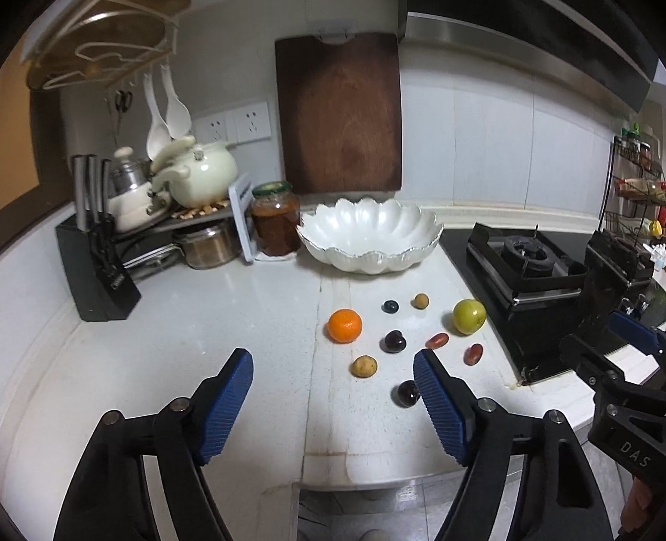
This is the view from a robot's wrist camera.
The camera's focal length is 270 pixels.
Operator: Please compare the point at x=196, y=271 and the white table seen at x=207, y=334 and say which is nearer to the camera. Reply in plain English.
Robot: Pretty sure it's the white table seen at x=207, y=334.
Operator: the depth at the empty scalloped bowl seen at x=368, y=236, in cm? Reply in plain English.
Robot: 59.7 centimetres, roughly.
Operator: Determine whether the point at x=492, y=259 is positioned at a distance of less than 23 centimetres from the camera. Answer yes or no.
Robot: no
Operator: What's the depth to the point at x=307, y=411, in cm? Reply in plain English.
Robot: The depth is 25.8 centimetres.
Operator: Can you tell how far the point at x=195, y=252 is from the camera, in cm? Reply in plain English.
Robot: It's 51.4 centimetres away.
Operator: How far back from the lens is the point at x=393, y=285, in cm? Reply in plain English.
Robot: That's 44.0 centimetres.
